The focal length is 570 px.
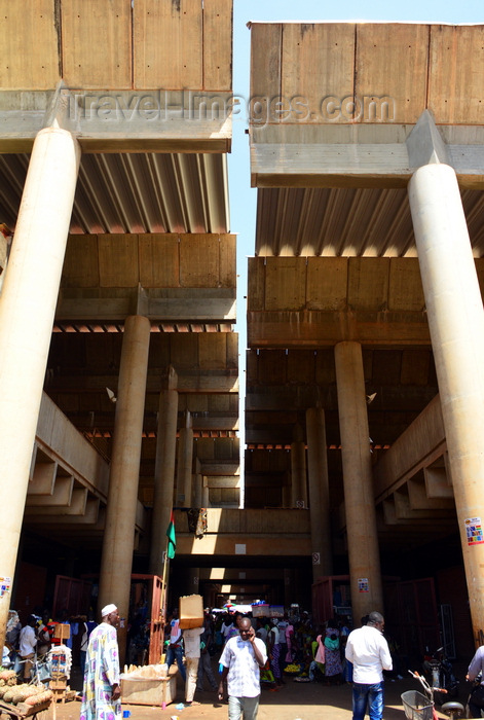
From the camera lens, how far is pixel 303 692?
12.9 metres

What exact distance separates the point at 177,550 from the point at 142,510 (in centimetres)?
306

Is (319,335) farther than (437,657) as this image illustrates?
Yes

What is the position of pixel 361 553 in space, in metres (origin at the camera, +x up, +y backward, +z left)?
(-6.19, -18.19, -3.81)

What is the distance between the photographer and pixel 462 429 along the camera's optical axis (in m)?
10.6

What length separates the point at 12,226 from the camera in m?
17.3

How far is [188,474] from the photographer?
31969mm

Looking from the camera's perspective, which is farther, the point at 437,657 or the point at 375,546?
the point at 375,546

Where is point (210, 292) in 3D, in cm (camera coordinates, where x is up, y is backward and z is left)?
(249, -2108, 118)

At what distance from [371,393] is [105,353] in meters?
12.9

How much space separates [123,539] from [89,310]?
27.2ft

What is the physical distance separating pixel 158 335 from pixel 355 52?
51.6ft

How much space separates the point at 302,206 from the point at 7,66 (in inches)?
324

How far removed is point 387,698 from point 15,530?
8201 mm

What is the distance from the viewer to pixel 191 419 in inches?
1320

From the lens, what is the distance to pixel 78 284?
68.6 ft

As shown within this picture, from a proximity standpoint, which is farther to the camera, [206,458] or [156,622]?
[206,458]

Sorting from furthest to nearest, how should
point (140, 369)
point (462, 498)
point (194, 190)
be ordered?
point (140, 369) → point (194, 190) → point (462, 498)

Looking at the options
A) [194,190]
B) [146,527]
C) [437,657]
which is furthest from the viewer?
[146,527]

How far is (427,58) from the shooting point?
13383 mm

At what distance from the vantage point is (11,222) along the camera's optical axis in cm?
1716

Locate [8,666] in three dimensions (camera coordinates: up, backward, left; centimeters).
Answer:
(-610, -1137, 466)

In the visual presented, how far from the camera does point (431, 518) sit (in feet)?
58.2
